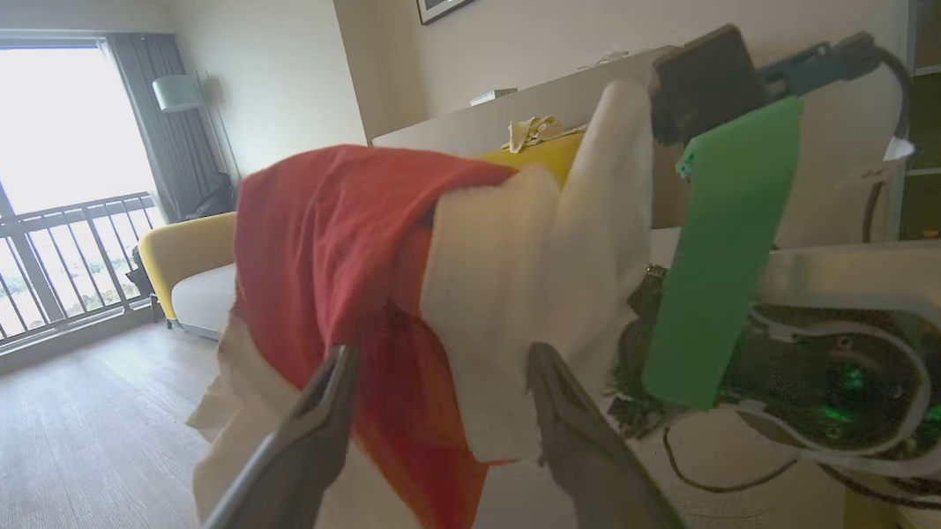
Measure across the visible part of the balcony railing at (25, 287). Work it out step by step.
Real size: about 74.3 cm
Edge pixels: (11, 218), (35, 335)
Size in the image = sqrt((35 - 11)^2 + (335 - 218)^2) = 119 px
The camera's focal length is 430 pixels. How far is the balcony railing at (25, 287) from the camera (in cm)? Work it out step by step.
Depth = focal length * real size / size in the image = 430 * 74.3 / 119 = 268.5 cm
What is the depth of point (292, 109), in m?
2.504
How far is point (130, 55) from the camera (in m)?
2.842
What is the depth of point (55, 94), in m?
2.657
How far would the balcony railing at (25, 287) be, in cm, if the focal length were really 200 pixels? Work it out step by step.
Depth = focal length * real size / size in the image = 200 * 74.3 / 119 = 124.9 cm
